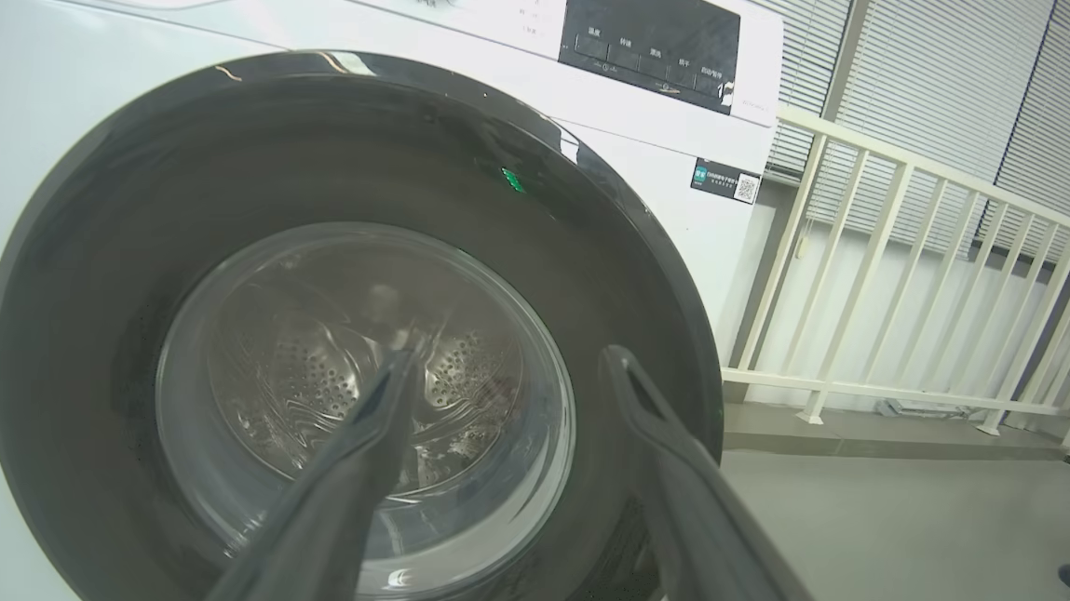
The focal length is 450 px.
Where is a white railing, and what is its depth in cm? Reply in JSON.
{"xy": [1006, 319], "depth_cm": 171.7}
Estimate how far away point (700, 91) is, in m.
0.37
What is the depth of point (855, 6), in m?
1.34
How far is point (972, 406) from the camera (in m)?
1.74
